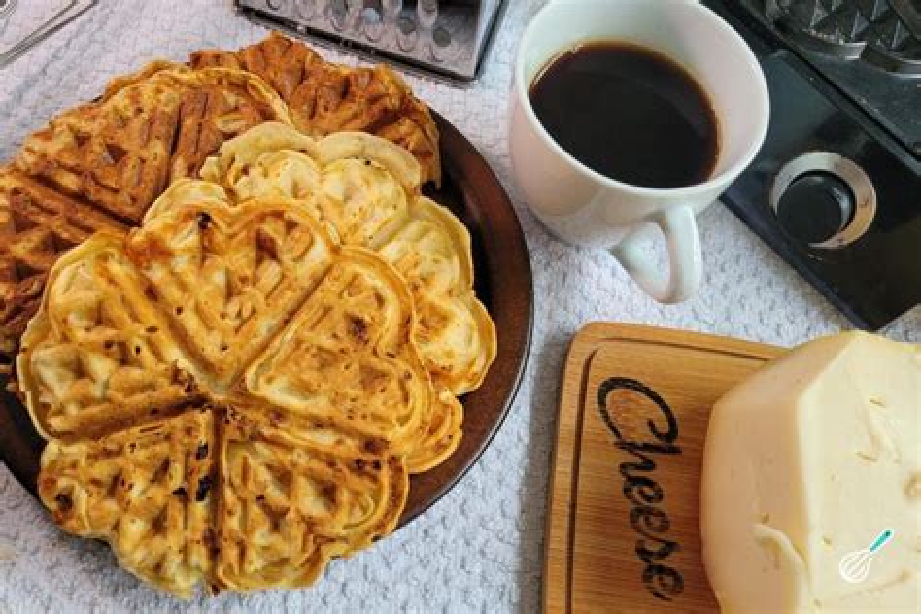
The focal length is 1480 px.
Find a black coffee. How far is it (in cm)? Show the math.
Position in the image: (628, 115)
Endpoints: (541, 74), (717, 154)
Apparent size = √((717 - 541)² + (154 - 74)²) = 193 px
Real size ≈ 7.8 cm
Distance = focal length × real size / apparent size = 1480 × 7.8 / 193 = 59.8 cm
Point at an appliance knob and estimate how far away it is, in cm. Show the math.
Position in the image: (822, 201)
Endpoints: (774, 181), (873, 218)
Apparent size = √((873 - 774)² + (218 - 181)²) = 106 px
Real size ≈ 4.6 cm
Distance = focal length × real size / apparent size = 1480 × 4.6 / 106 = 64.2 cm
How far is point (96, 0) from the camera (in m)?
0.675
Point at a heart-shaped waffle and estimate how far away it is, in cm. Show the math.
Position in the image: (228, 397)
Endpoints: (18, 358), (442, 440)
Apparent size = √((442 - 18)² + (440 - 358)²) = 432 px
Real size ≈ 15.3 cm
Distance = focal length × real size / apparent size = 1480 × 15.3 / 432 = 52.4 cm
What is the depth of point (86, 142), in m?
0.571
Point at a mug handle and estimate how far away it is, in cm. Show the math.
Position in the image: (677, 257)
Endpoints: (659, 302), (671, 208)
Apparent size = √((671 - 659)² + (302 - 208)²) = 95 px
Real size ≈ 3.6 cm
Distance = focal length × real size / apparent size = 1480 × 3.6 / 95 = 56.1 cm
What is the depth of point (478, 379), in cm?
56.2
